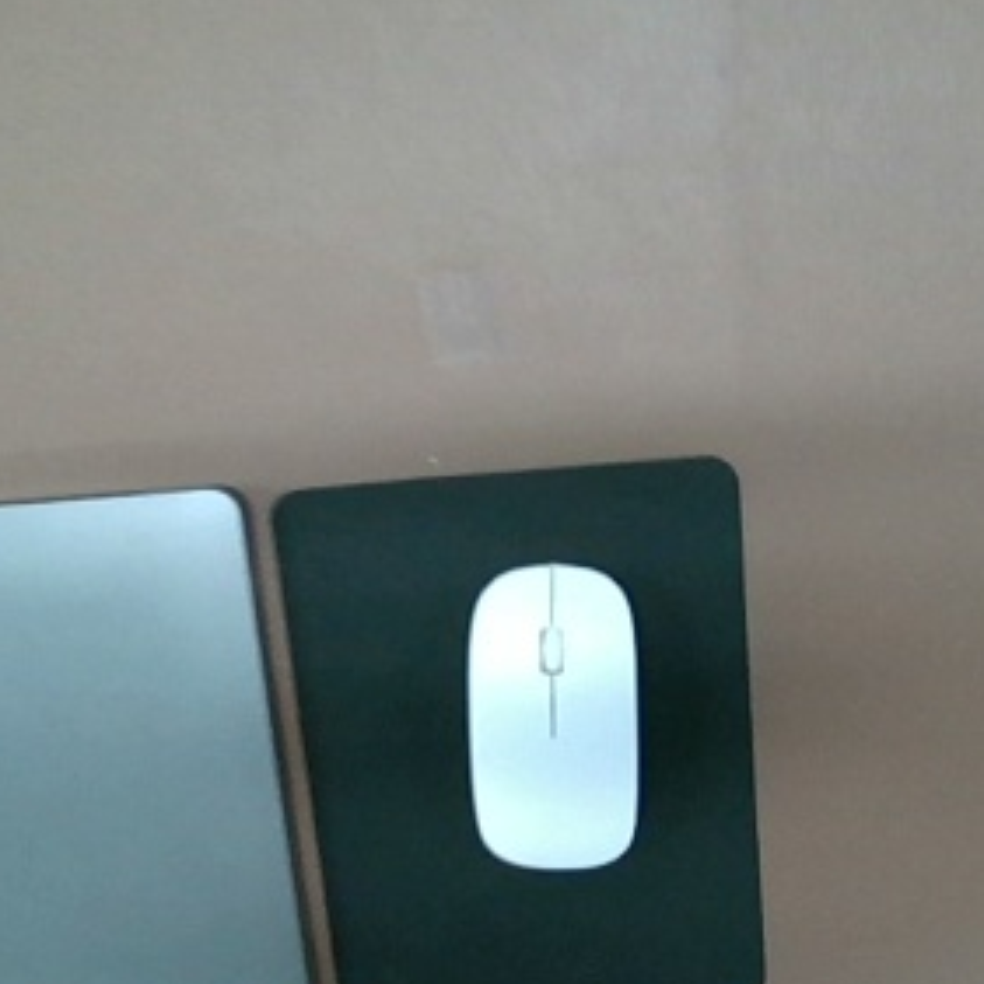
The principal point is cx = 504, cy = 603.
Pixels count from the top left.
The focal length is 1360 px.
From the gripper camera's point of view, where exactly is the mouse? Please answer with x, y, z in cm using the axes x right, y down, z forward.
(1.6, 0.7, 47.1)

